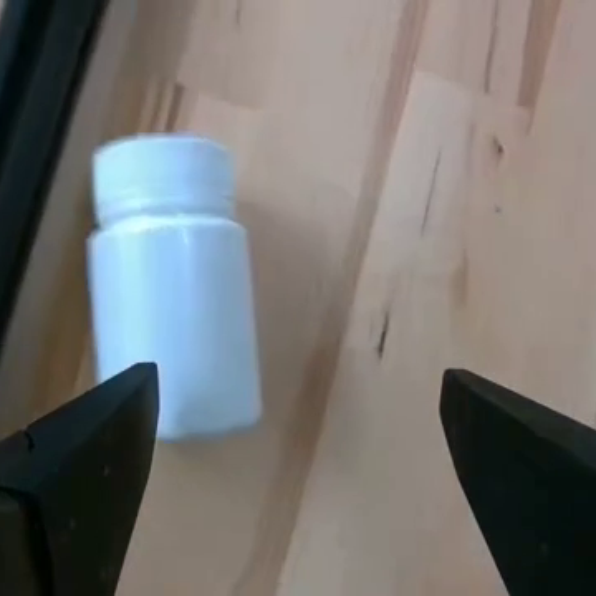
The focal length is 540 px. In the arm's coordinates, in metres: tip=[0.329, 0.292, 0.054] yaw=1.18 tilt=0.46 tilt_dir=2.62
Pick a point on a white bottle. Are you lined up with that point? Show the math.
White bottle: pixel (169, 283)
Going straight down, the gripper lands at: (285, 386)
Gap right in the picture ≈ -0.030 m
Gap up in the picture ≈ 0.026 m
Picture right, in the arm's axes = (cos(yaw), sin(yaw)) = (cos(1.18), sin(1.18)) = (0.381, 0.925)
Picture up, in the arm's axes = (-sin(yaw), cos(yaw)) = (-0.925, 0.381)
Move = gap right × picture right + gap up × picture up = -0.030 × (0.381, 0.925) + 0.026 × (-0.925, 0.381) = (-0.035, -0.018) m
Goal = tip + move = (0.329, 0.292) + (-0.035, -0.018) = (0.294, 0.274) m
Length of the move = √((-0.035)² + (-0.018)²) = 0.039 m
Lined up (within 0.02 m)? 0.039 ≥ 0.02, so no
